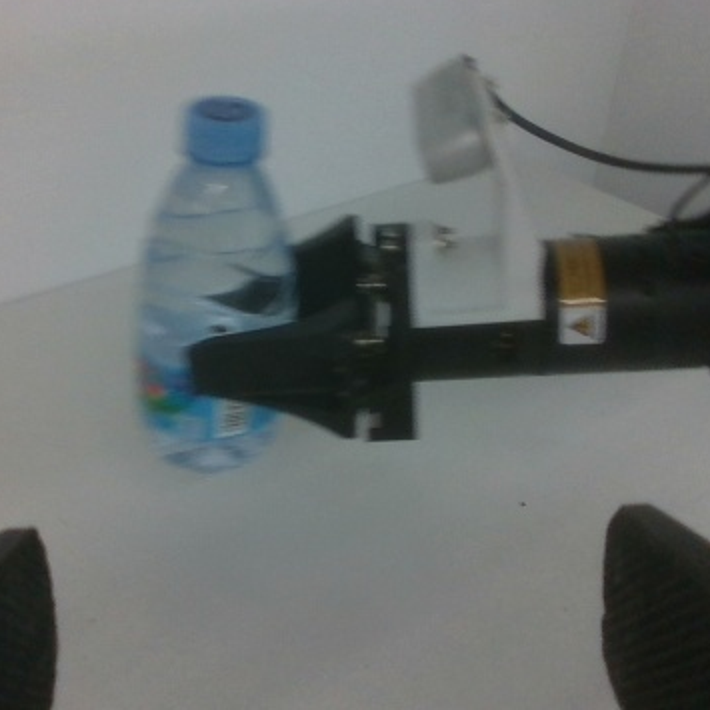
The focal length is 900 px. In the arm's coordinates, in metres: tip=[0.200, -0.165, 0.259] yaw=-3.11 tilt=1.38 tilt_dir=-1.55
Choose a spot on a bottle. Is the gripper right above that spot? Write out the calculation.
Bottle: at (209, 309)
Where the gripper would land: below the image
Error right in the image ≈ -0.037 m
Error up in the image ≈ 0.220 m
Image right, in the arm's axes = (cos(yaw), sin(yaw)) = (cos(-3.11), sin(-3.11)) = (-1.000, -0.032)
Image up, in the arm's axes = (-sin(yaw), cos(yaw)) = (0.032, -1.000)
Move = error right × image right + error up × image up = -0.037 × (-1.000, -0.032) + 0.220 × (0.032, -1.000) = (0.044, -0.219) m
New position = tip + move = (0.200, -0.165) + (0.044, -0.219) = (0.244, -0.384) m
Distance to move = √(0.044² + (-0.219)²) = 0.223 m
Lined up (within 0.02 m)? 0.223 ≥ 0.02, so no
